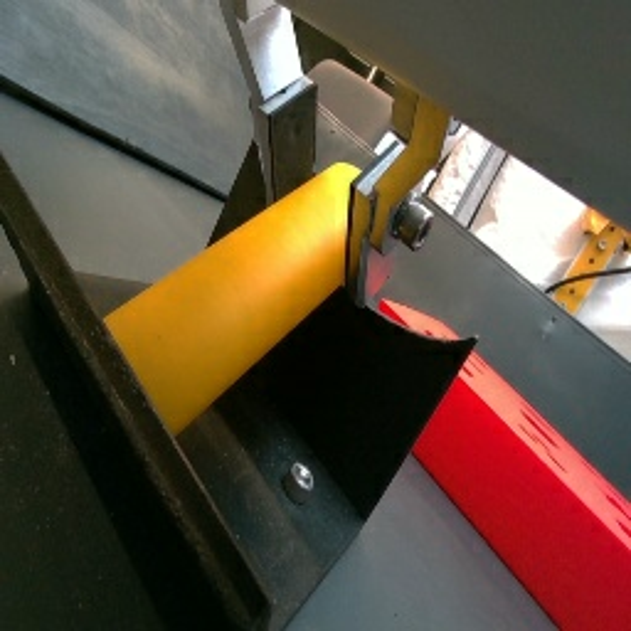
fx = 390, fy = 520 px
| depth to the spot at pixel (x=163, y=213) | 27.6 centimetres |
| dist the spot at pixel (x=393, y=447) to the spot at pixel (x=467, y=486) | 12.0 centimetres |
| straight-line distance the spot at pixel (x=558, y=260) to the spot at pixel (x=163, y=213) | 56.2 centimetres |
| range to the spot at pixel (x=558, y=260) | 57.1 centimetres |
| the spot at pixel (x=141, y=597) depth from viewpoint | 8.4 centimetres |
